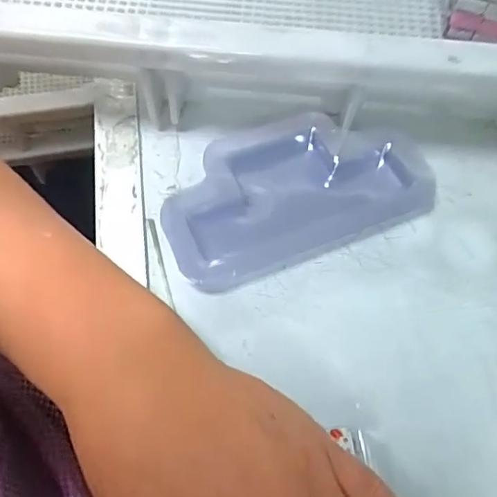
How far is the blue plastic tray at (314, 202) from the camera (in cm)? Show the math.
Endpoints: (165, 236), (412, 142)
True size ≈ 13.8 cm
Size in the image = √((412 - 165)² + (236 - 142)²) = 264 px
Focal length ≈ 530 px
Distance from the camera = focal length · true size / size in the image = 530 · 13.8 / 264 = 27.7 cm
